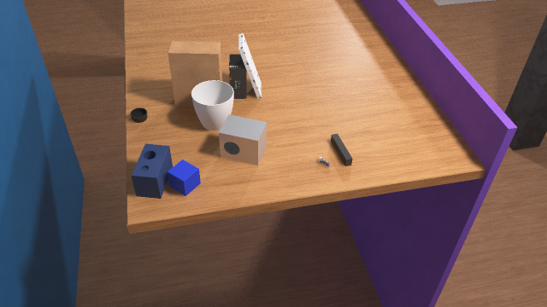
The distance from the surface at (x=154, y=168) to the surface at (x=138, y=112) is 0.26 m.
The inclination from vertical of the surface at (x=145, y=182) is 0 degrees.
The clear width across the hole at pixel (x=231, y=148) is 0.04 m.
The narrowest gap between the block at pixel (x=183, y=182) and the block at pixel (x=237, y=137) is 0.08 m.
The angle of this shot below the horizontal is 43 degrees.
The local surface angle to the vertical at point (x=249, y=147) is 0 degrees.
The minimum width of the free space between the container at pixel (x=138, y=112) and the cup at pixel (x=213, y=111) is 0.12 m.
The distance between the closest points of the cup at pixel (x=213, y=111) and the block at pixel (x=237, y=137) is 0.02 m.
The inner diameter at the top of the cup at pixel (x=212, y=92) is 0.09 m.
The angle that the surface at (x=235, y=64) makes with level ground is 0 degrees.
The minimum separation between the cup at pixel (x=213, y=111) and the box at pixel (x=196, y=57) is 0.01 m.
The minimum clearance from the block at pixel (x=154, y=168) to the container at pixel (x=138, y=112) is 0.14 m.
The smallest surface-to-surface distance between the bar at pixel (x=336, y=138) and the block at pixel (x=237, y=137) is 0.14 m.
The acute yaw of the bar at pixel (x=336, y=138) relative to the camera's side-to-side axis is 73 degrees.
